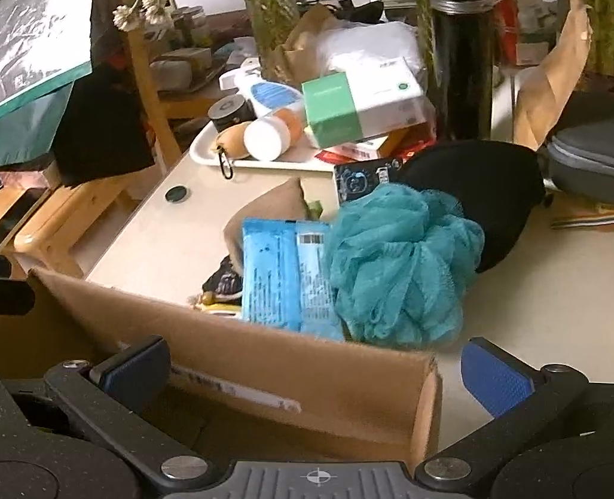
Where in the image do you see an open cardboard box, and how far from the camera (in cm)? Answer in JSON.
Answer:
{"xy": [263, 374], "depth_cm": 21.7}

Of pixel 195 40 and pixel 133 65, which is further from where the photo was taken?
pixel 195 40

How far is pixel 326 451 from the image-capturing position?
0.293 meters

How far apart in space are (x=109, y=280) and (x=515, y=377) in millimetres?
493

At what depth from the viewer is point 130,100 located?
2.620ft

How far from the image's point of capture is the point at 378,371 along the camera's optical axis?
0.182m

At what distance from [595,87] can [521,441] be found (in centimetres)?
59.0

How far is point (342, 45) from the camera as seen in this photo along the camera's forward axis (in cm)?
59.6

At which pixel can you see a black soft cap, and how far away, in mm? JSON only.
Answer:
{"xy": [482, 188], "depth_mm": 343}

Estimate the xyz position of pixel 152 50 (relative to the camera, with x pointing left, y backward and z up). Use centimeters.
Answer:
(43.5, -111.1, 54.9)

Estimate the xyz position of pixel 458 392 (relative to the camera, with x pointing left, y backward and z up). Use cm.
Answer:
(-11.7, -32.3, -11.2)

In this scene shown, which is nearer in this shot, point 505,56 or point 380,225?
point 380,225

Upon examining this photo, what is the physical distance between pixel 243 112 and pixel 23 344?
0.454 m

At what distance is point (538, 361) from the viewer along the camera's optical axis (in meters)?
0.321

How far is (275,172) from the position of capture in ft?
1.856

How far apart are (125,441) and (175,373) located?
0.209 metres

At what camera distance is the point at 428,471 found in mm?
56

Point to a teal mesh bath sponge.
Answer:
[399, 263]

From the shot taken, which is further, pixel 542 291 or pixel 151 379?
pixel 542 291

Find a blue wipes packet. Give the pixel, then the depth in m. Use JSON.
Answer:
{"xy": [272, 272], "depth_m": 0.366}

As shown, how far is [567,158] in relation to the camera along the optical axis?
0.375m
